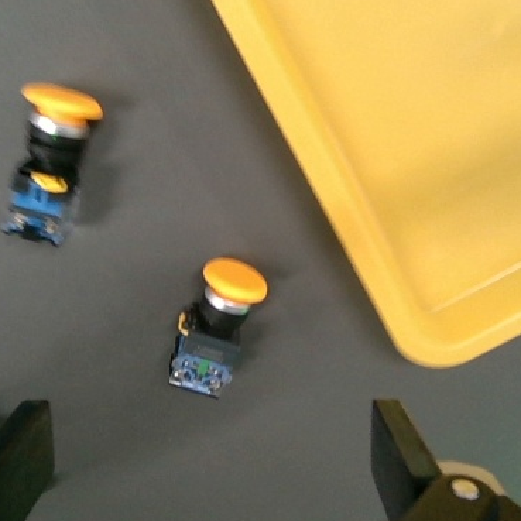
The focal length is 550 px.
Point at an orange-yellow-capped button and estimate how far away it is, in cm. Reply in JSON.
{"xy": [237, 281], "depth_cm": 31.5}
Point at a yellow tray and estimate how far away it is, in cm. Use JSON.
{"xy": [460, 51], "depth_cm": 30.1}
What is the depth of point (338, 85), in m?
0.302
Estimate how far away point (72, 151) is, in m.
0.285
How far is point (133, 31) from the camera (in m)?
0.289
